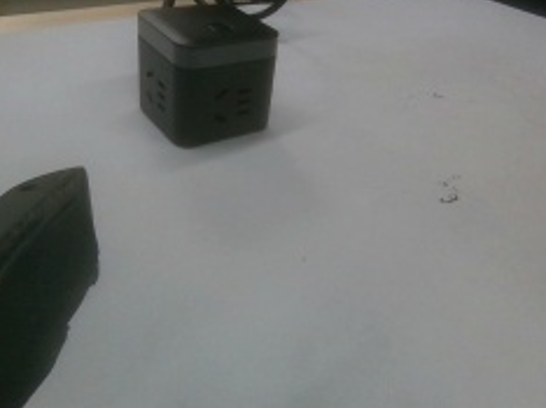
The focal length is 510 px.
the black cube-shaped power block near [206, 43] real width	7.3 cm.
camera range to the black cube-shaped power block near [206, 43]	24.2 cm.
